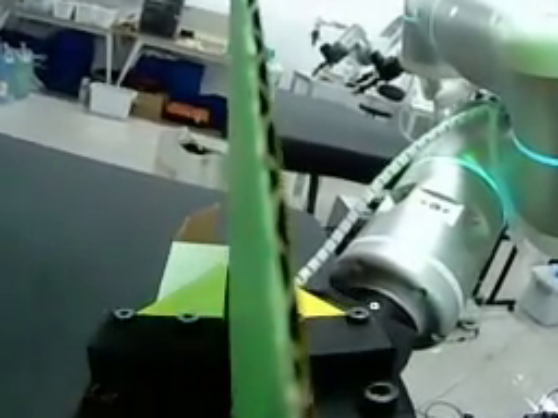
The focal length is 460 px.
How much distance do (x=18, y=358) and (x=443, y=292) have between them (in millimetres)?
295

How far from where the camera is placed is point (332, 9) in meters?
4.558

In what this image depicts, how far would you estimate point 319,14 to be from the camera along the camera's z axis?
4553mm

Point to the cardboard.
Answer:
(251,138)

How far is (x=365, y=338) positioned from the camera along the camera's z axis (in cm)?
8.2

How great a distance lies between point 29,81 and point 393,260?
12.969ft

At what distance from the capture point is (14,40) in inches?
150.11

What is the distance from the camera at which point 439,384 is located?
1.599 meters

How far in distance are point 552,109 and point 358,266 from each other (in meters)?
0.166

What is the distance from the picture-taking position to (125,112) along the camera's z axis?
3839mm

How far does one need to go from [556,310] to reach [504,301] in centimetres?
31.4

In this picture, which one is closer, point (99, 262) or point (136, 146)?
point (99, 262)

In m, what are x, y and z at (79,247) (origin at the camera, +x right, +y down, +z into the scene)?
(-0.209, 0.048, 0.460)

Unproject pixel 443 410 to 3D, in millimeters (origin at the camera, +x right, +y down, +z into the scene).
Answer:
(574, 736, 1446)

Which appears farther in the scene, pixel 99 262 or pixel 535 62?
pixel 99 262

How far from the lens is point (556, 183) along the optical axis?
287 mm

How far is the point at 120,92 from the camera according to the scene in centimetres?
376.7

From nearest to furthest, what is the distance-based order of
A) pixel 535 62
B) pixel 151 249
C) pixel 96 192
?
pixel 535 62
pixel 151 249
pixel 96 192
